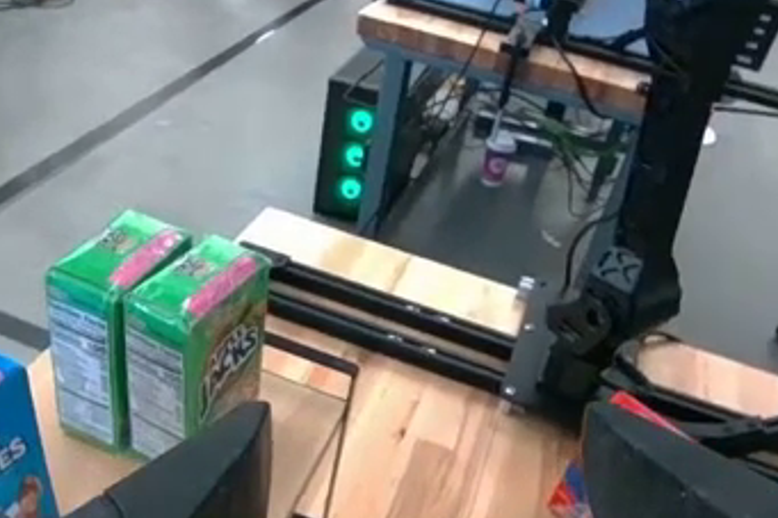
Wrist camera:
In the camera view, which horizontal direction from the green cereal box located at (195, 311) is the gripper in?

Right.

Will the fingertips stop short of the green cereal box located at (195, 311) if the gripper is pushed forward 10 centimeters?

Yes.

